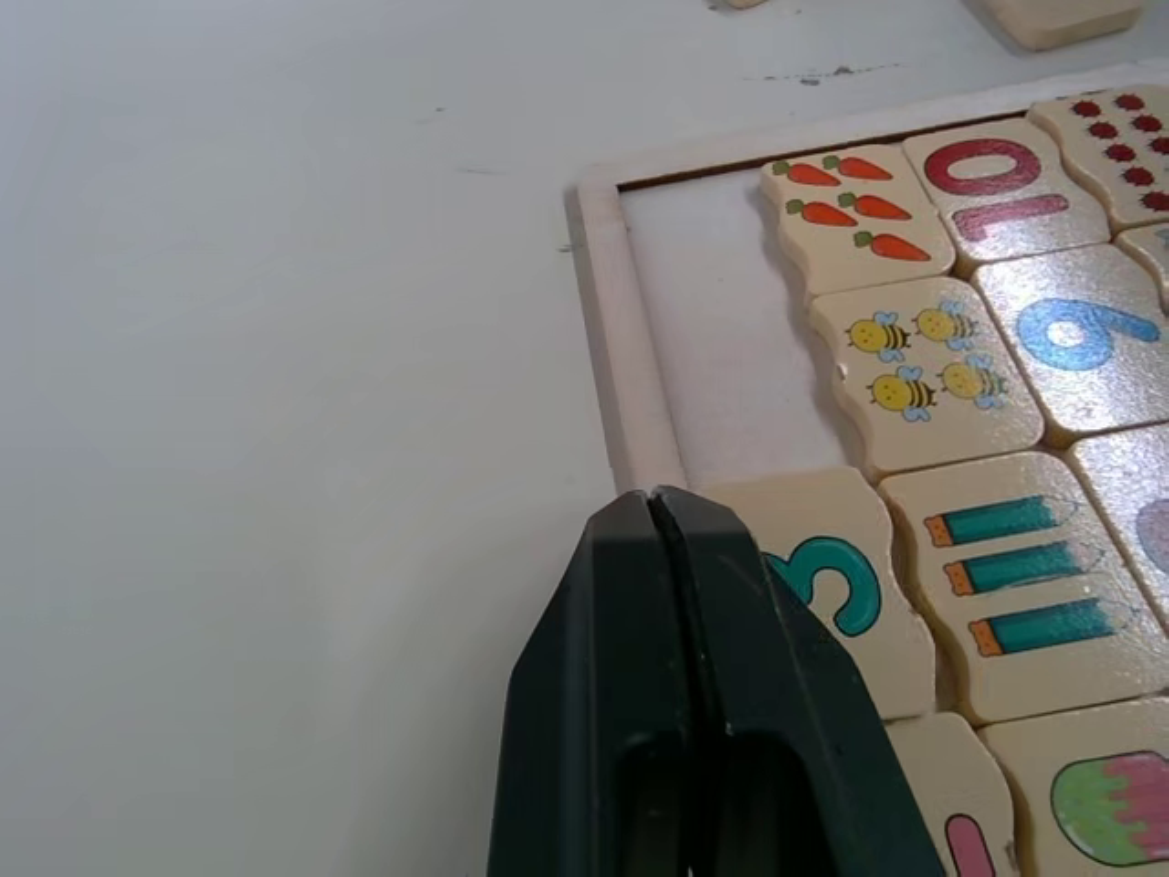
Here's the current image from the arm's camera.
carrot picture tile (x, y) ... x=850, y=211
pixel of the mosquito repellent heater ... not in frame
